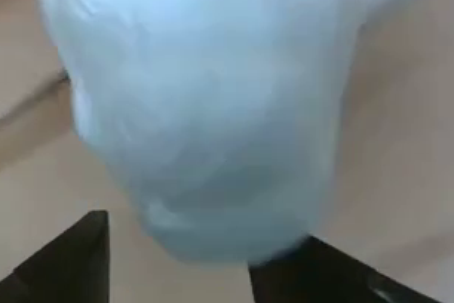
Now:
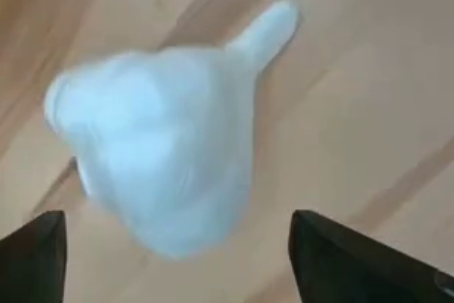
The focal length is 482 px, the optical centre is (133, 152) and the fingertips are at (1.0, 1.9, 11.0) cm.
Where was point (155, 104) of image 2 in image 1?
[249, 17]
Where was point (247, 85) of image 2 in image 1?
[352, 33]
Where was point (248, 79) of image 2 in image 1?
[355, 26]
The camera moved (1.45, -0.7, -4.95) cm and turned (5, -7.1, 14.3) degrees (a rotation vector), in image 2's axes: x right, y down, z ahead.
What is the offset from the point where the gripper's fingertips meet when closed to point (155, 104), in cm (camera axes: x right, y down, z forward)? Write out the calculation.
Match in image 1: (249, 17)
Lens distortion: small
Without the rotation = (249, 17) rotated by (-5, 7.1, -14.3) degrees = (278, 25)
Parallax in x = 278 - 155 = 123 px
Pixels from centre = 278 - 133 = 145 px
Depth = (focal length × move right - pixels from centre × move ahead) / parallax = (482 × 1.45 - 145 × (-4.95)) / 123 = (698.9 - (-717.75)) / 123 = 1416.65 / 123 = 11.5 cm
Right of the camera = (x - centre x) × depth / focal length = (155 - 133) × 11.5 / 482 = 0.5 cm
Down from the camera = (y - centre y) × depth / focal length = (104 - 152) × 11.5 / 482 = -1.1 cm
From the fingertips = (right, down, depth) - fingertips = (0.5, -1.1, 11.5) - (1.0, 1.9, 11.0) = (-0.5, -3.0, 0.5) cm
Between the fingers? no
